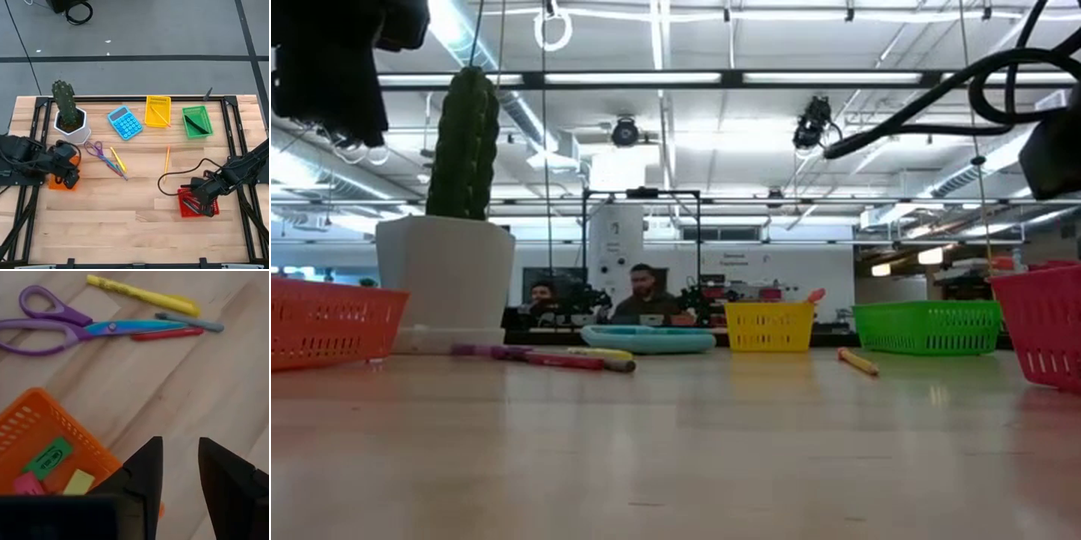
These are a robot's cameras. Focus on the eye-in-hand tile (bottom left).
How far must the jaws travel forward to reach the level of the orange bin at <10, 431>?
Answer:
9.3 cm
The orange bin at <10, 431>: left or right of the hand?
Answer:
left
